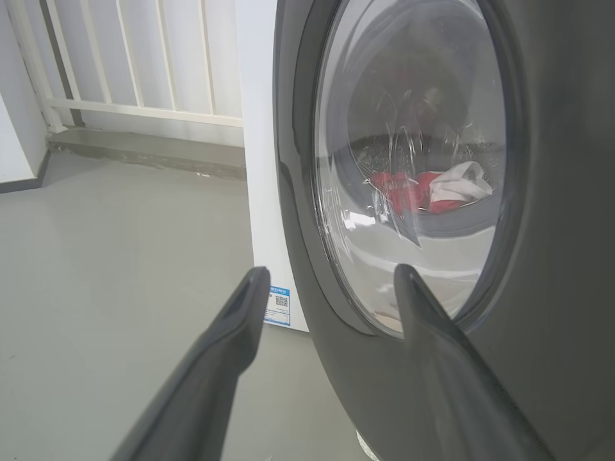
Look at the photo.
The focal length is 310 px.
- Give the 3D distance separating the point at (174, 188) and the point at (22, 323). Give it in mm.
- Approx. 781 millimeters.
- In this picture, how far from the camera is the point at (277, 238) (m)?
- Approx. 0.583 meters.
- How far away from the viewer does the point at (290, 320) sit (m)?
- Approx. 0.688 meters.
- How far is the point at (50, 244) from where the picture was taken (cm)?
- Approx. 103.3 centimeters.
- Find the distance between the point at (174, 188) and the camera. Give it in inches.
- Approx. 55.3 inches.
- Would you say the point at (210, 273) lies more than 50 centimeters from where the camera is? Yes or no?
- Yes.
